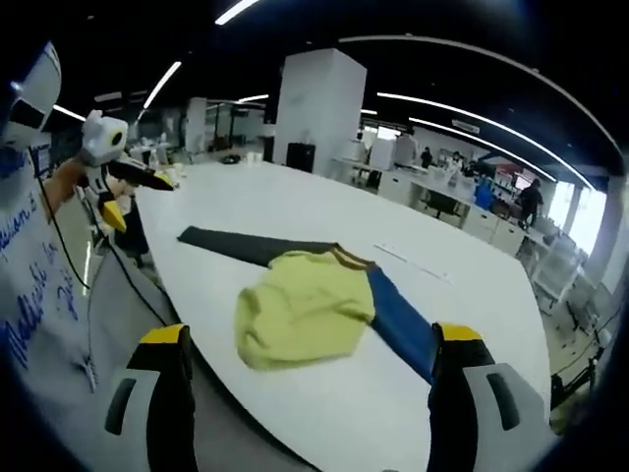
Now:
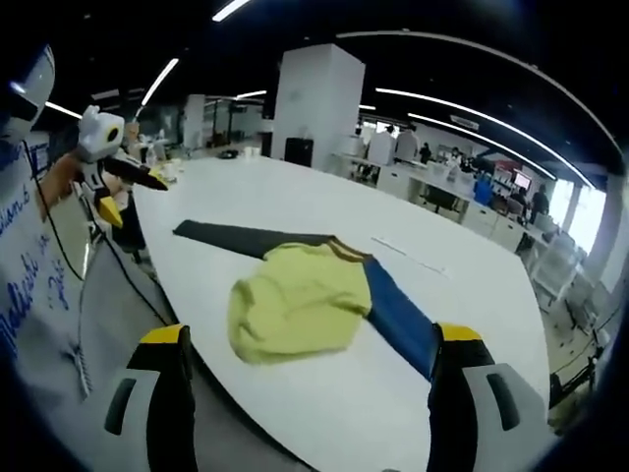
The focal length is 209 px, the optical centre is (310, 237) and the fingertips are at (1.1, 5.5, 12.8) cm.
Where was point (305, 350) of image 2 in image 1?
[310, 357]
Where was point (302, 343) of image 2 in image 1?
[307, 350]
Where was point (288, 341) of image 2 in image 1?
[294, 348]
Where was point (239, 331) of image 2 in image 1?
[246, 339]
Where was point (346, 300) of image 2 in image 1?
[350, 307]
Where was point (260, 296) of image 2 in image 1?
[266, 304]
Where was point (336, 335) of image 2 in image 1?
[341, 342]
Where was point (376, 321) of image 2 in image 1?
[380, 327]
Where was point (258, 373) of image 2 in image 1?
[265, 379]
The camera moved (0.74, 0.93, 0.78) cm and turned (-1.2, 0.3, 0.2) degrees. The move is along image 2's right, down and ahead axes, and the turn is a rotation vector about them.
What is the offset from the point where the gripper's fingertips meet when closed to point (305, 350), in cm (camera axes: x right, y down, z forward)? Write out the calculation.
Match in image 1: (310, 357)
Lens distortion: too large to triangulate
Depth by eye ≈ 28.5 cm
Right of the camera ≈ -0.8 cm
Down from the camera ≈ 17.3 cm
From the fingertips = (right, down, depth) - fingertips = (-0.8, 17.3, 28.5) - (1.1, 5.5, 12.8) = (-1.9, 11.8, 15.7) cm
Between the fingers? no
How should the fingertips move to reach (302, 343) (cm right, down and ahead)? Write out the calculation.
Match in image 1: (307, 350)
Lens distortion: small
With the camera's turn undone = (307, 350) rotated by (1.2, -0.3, -0.2) degrees = (306, 344)
Parallax in x = 306 - 302 = 4 px, too small to triangulate
Depth by eye ≈ 29.4 cm
Right of the camera ≈ -1.3 cm
Down from the camera ≈ 16.5 cm
From the fingertips = (right, down, depth) - fingertips = (-1.3, 16.5, 29.4) - (1.1, 5.5, 12.8) = (-2.4, 11.0, 16.6) cm
Between the fingers? no
